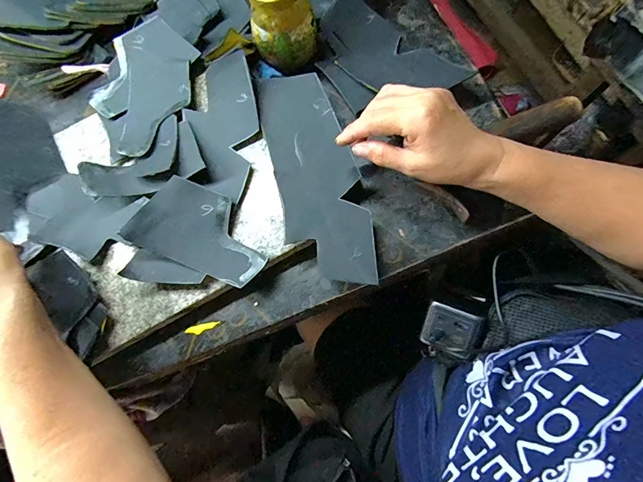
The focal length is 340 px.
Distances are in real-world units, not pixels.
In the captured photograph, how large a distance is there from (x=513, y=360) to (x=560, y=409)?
7.1 cm

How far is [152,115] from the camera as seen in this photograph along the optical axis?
391mm

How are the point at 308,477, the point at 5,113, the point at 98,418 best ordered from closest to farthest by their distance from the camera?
1. the point at 98,418
2. the point at 5,113
3. the point at 308,477

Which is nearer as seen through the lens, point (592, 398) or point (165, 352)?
point (592, 398)

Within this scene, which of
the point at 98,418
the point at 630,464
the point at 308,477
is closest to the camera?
the point at 630,464

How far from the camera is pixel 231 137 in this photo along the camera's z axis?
37.5 cm

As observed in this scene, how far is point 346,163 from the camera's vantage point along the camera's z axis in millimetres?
353

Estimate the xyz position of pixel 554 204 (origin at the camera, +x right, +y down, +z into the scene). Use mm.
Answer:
(206, -32, 303)

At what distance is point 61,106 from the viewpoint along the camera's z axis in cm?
45.2

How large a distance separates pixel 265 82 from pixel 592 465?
41.4 cm

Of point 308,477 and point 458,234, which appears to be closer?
point 458,234

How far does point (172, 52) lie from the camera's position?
406 millimetres

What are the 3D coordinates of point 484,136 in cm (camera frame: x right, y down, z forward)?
(14.1, -9.1, 29.8)

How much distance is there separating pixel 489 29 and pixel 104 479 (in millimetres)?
1378

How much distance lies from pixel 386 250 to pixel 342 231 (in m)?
0.052

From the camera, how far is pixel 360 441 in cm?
47.5

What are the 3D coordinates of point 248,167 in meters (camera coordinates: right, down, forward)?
(-0.078, -0.078, 0.368)

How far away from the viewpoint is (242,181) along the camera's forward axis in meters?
0.364

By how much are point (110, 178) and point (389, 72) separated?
0.329 m

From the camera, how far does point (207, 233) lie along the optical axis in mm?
341

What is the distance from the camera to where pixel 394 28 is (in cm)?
41.6

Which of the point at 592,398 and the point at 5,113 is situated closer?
the point at 592,398

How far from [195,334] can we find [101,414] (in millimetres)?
105
